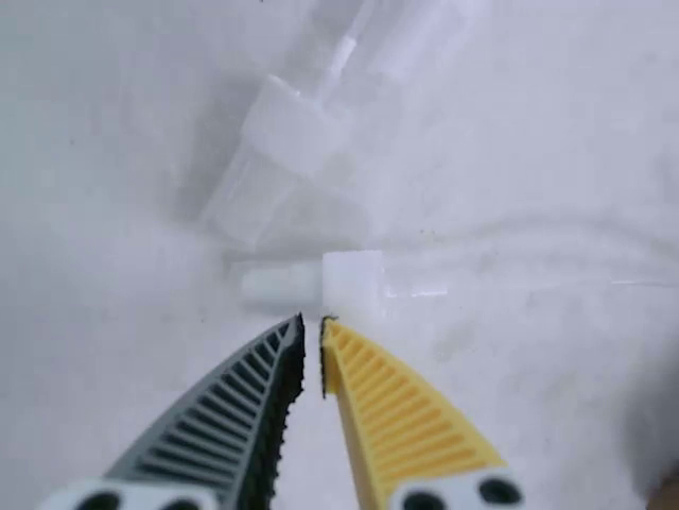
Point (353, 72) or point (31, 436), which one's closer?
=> Point (353, 72) is nearer.
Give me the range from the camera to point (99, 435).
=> Somewhere near 15.9 centimetres.
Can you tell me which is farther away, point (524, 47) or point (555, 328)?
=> Point (555, 328) is more distant.
